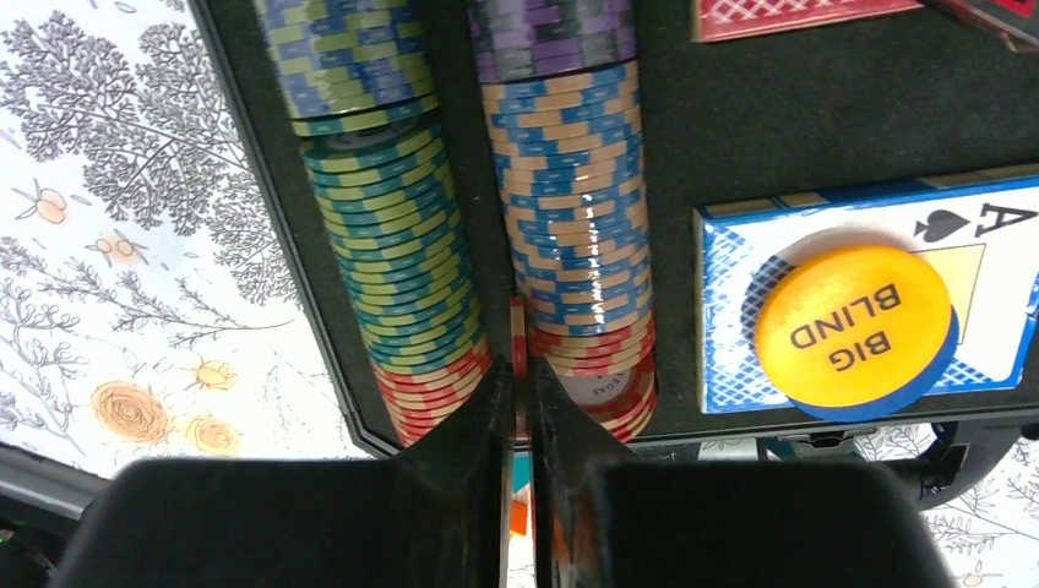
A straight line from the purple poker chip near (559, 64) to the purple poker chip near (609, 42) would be 1.3 cm long.
